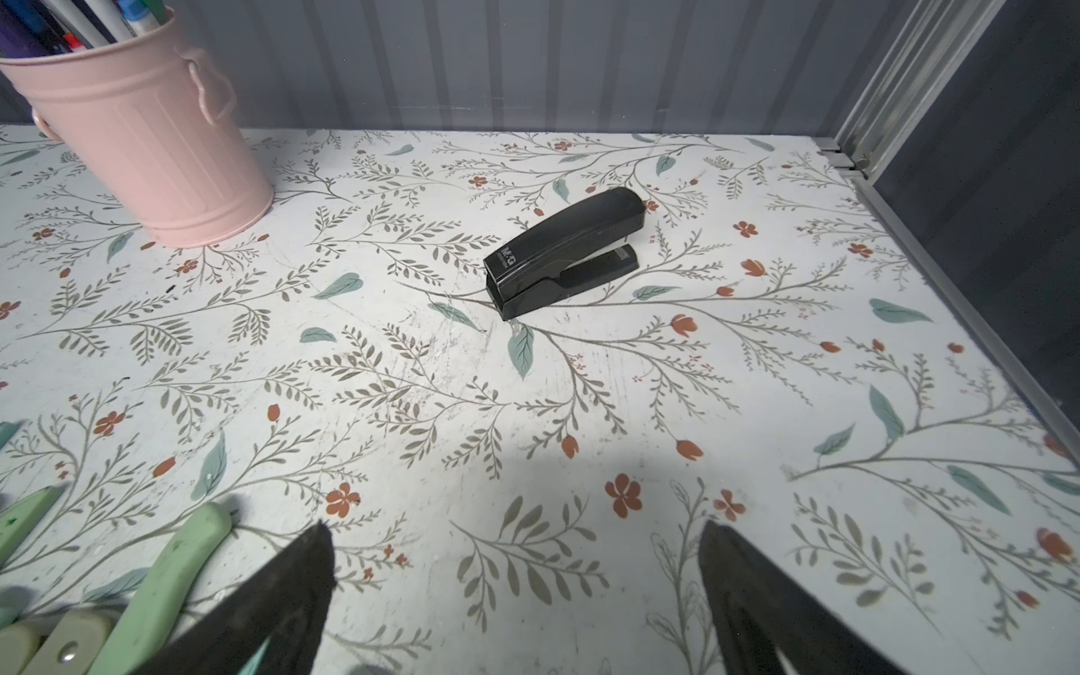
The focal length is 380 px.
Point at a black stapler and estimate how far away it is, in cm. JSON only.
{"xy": [564, 251], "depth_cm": 22.1}
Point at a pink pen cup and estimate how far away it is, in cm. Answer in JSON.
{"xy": [139, 134], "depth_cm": 23.0}
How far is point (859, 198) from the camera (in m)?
0.309
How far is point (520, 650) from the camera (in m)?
0.141
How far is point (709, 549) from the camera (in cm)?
9.3
